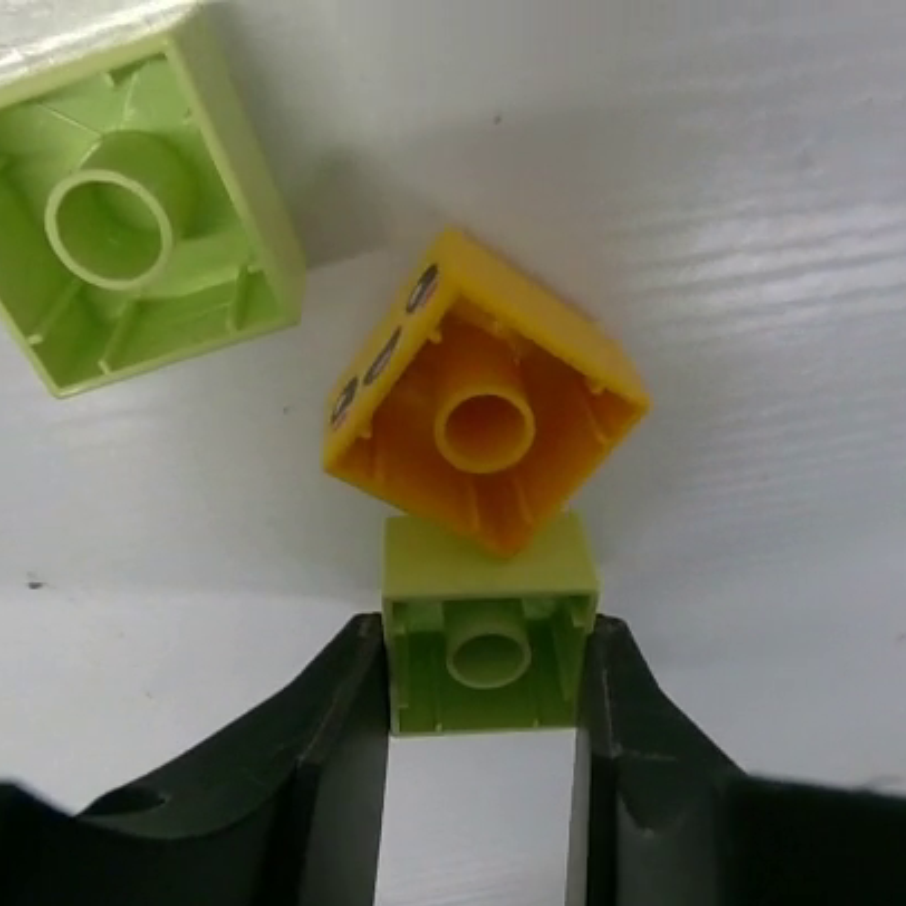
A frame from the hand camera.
Question: Slicing the image top to bottom at a point between the orange-yellow lego at (485, 400) and the green lego at (63, 199), would the green lego at (63, 199) be in the left or right half?
Answer: left

Question: Drag the green lego at (63, 199) horizontally toward the nearest side edge of the frame. Which of its sides is at the front, left or right?
Answer: left

